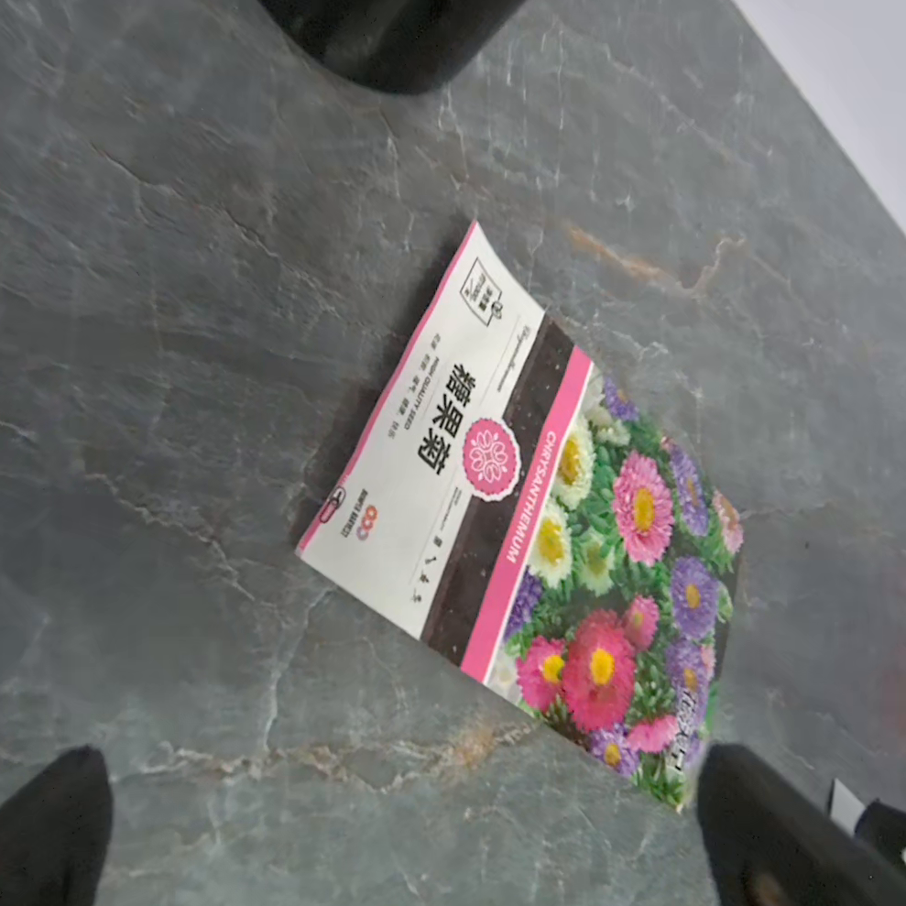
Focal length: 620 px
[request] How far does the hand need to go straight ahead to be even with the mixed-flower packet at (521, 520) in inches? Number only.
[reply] 4.0
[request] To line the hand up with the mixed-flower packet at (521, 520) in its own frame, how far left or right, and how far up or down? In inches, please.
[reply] 1.6 to the right and 0.9 down
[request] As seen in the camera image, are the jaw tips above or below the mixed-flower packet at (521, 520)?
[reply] below
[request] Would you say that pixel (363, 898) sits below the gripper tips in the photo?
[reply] yes
